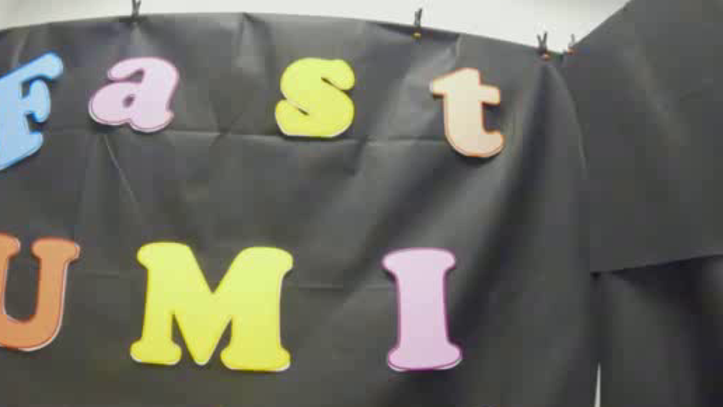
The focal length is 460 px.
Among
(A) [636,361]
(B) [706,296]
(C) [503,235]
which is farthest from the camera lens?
(C) [503,235]

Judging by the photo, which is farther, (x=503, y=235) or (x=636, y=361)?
(x=503, y=235)

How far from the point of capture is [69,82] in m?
0.96

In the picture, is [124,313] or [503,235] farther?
[503,235]

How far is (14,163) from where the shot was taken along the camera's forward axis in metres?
0.86

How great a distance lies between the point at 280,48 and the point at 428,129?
464mm

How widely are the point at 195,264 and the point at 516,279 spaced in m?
0.73

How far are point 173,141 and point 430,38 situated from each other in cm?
76.7

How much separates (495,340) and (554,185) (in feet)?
1.50

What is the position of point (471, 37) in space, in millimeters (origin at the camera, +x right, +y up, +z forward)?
(322, 559, 1220)

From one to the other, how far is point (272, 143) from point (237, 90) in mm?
198

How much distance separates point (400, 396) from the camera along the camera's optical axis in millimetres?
883

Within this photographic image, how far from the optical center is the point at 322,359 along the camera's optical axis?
35.29 inches

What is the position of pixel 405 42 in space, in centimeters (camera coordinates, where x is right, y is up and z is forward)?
(12.4, 51.2, 118.9)

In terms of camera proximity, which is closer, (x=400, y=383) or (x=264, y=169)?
(x=400, y=383)

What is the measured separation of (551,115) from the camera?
113.5 cm

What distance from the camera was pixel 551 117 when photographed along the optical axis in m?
1.13

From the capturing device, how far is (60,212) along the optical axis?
88.3cm

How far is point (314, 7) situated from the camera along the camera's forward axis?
1.33 m

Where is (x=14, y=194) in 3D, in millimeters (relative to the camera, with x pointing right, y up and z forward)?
(-825, 51, 846)

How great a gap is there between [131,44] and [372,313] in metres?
1.02

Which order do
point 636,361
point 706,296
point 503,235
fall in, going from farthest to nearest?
point 503,235 → point 636,361 → point 706,296

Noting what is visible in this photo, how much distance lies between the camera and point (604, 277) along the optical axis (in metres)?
0.95
